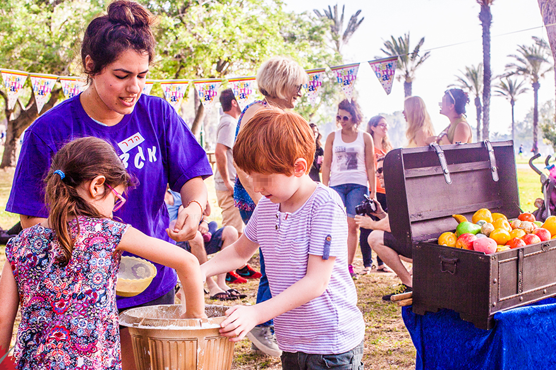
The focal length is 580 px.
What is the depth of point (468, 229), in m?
2.689
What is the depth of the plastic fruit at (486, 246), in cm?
239.3
